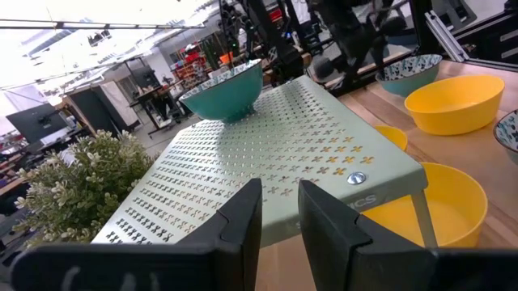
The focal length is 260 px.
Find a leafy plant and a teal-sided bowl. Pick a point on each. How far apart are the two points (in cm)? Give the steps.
Leafy plant: at (79, 189), depth ≈ 30.9 cm
Teal-sided bowl: at (220, 100), depth ≈ 31.3 cm
Gap in the image plane ≈ 19.8 cm
Depth gap = 31.3 - 30.9 = 0.4 cm
Distance = sqrt(gap in the image plane^2 + depth gap^2) = sqrt(19.8^2 + 0.4^2) = 19.8 cm
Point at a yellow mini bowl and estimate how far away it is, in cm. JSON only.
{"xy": [443, 115], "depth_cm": 34.9}
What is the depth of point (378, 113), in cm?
52.5
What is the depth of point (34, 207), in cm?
30.2
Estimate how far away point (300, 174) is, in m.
0.146
